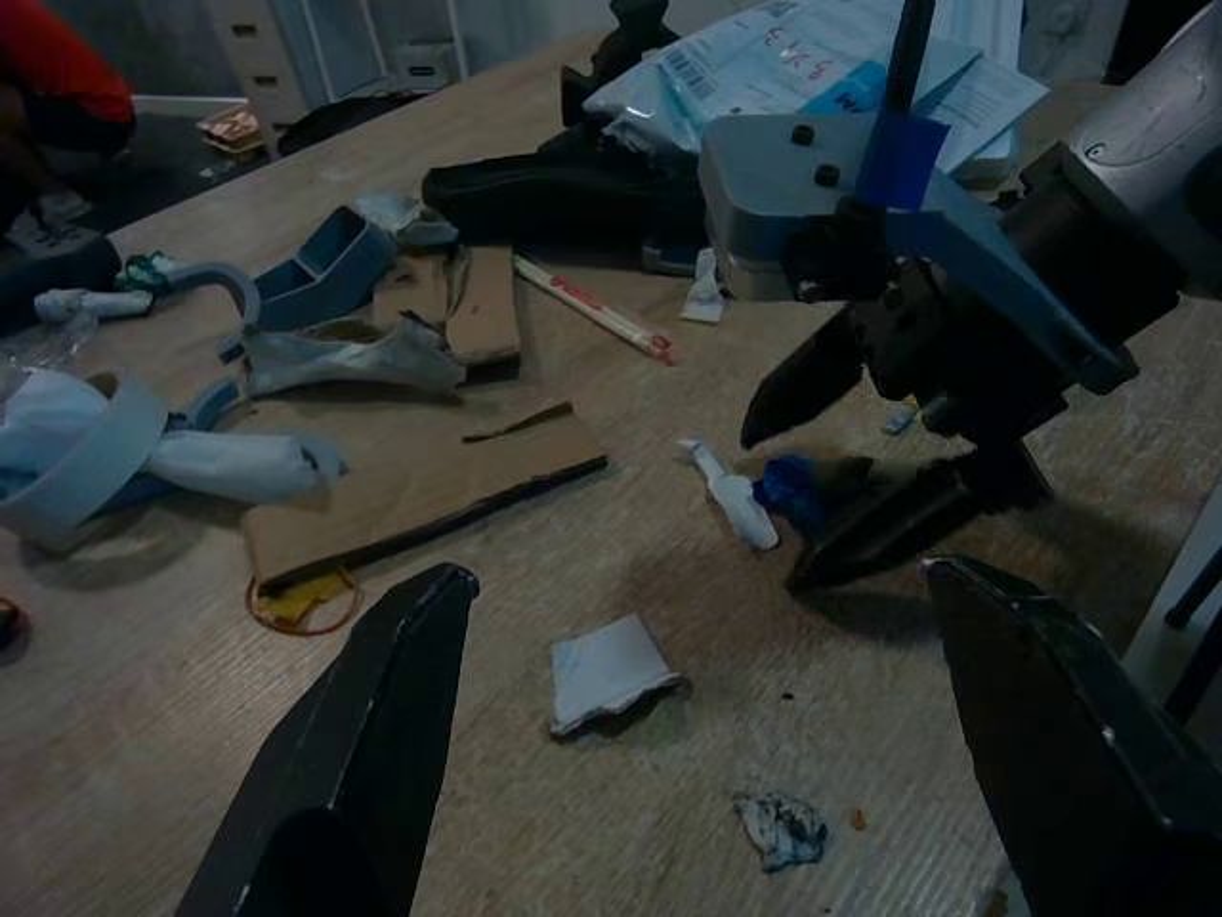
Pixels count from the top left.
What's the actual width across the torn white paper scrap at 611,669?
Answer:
3.7 cm
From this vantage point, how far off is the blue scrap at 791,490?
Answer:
28.9 cm
